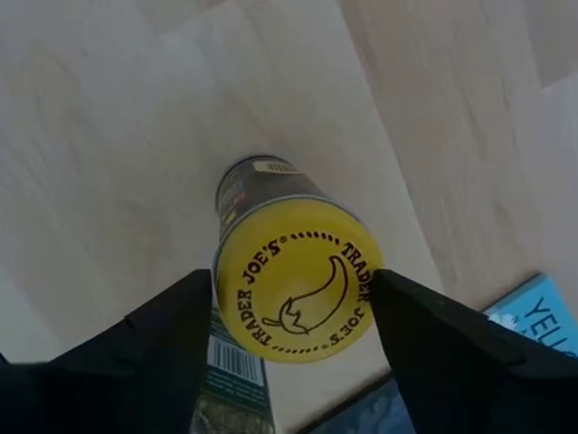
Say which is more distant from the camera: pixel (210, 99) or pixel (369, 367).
Pixel (369, 367) is more distant.
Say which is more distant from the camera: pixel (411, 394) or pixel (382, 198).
Pixel (382, 198) is more distant.
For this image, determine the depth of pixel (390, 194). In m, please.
About 0.218 m from the camera.
